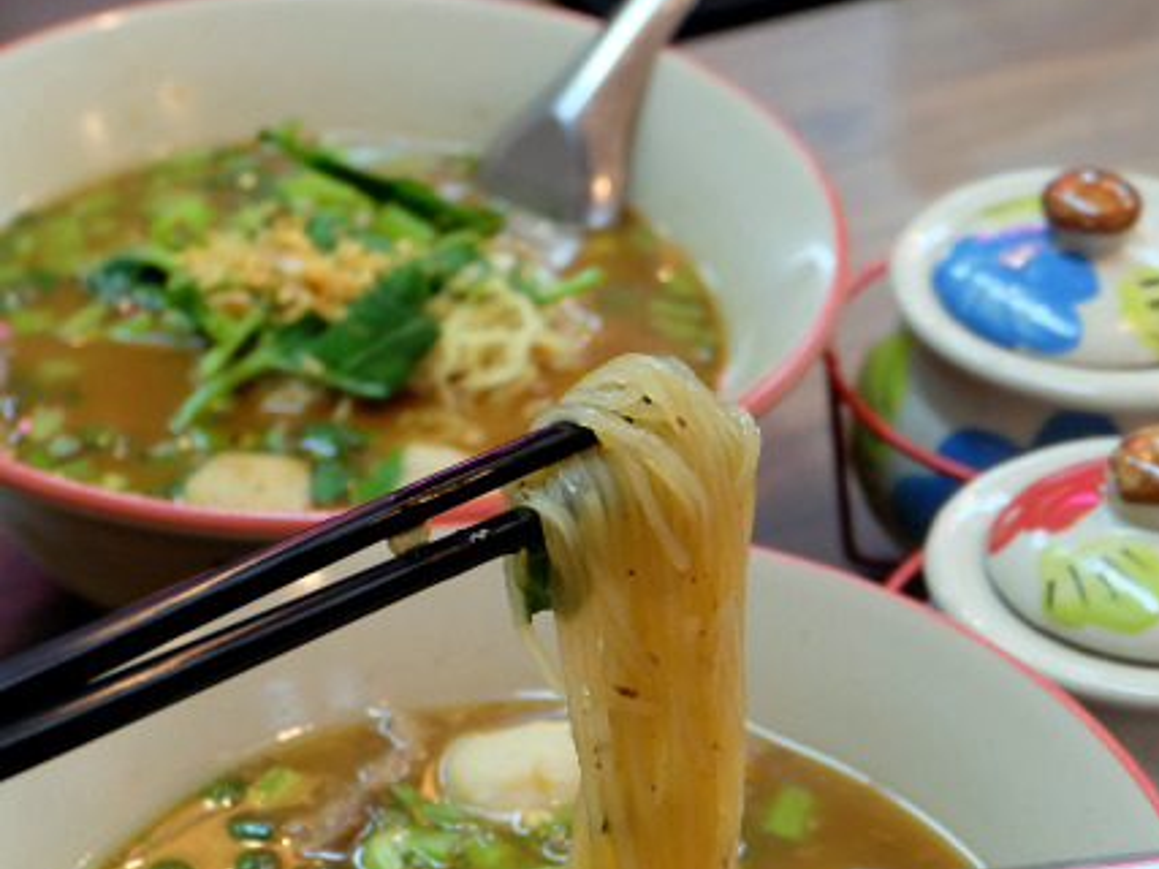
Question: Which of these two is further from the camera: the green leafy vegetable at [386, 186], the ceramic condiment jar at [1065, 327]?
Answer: the green leafy vegetable

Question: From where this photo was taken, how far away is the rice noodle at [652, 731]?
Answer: 18.3 inches

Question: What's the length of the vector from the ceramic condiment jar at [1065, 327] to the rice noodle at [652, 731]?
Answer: 6.3 inches

